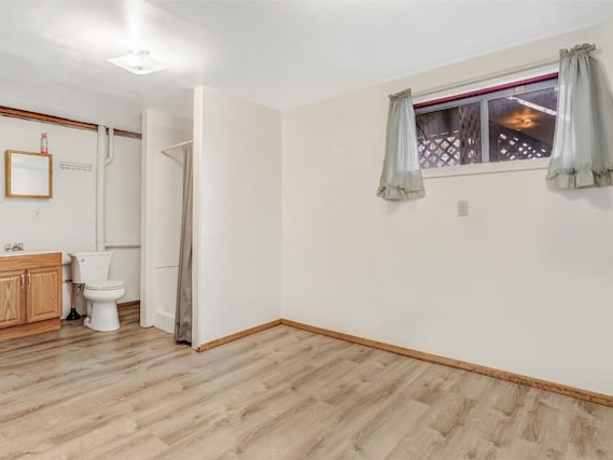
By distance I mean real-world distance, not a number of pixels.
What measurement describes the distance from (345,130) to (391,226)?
1.03 m

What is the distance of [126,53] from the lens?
243cm

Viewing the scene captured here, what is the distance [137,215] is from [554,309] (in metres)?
4.55

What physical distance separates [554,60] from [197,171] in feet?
9.10

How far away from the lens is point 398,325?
2981 mm

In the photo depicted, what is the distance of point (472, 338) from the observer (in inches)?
102

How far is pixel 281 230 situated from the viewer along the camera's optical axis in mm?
3864

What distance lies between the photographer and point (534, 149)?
2.40m

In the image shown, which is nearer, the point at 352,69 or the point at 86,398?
the point at 86,398

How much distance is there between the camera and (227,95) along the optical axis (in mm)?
3269

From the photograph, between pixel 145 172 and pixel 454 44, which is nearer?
pixel 454 44

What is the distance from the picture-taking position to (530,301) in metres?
2.37

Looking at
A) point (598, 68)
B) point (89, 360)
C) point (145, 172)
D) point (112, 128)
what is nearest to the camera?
point (598, 68)

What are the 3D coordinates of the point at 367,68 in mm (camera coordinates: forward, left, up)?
(2774, -489, 1288)

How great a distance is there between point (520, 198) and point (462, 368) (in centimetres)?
131

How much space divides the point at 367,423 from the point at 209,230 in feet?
6.60

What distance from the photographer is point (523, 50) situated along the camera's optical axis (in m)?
2.40

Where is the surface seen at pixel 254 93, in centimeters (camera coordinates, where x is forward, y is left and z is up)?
(330, 49, 129)

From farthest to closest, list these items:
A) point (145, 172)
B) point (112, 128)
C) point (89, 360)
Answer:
point (112, 128) > point (145, 172) > point (89, 360)

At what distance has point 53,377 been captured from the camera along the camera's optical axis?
2440 mm

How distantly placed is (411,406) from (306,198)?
2.17 metres

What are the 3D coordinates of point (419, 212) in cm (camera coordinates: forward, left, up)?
(285, -93, 14)

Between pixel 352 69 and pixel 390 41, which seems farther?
pixel 352 69
